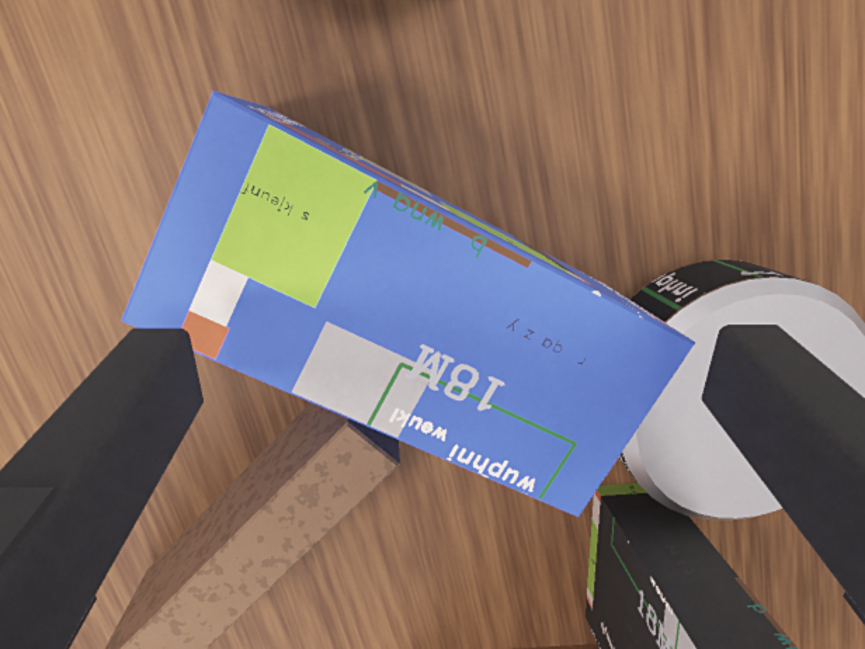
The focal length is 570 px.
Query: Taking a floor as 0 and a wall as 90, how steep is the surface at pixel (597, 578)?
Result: around 90°
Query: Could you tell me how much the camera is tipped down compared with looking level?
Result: around 71°
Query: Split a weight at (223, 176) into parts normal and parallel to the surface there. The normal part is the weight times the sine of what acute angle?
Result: around 90°
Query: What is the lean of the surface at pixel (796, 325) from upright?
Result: around 90°
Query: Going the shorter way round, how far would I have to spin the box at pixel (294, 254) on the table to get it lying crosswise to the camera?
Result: around 28°
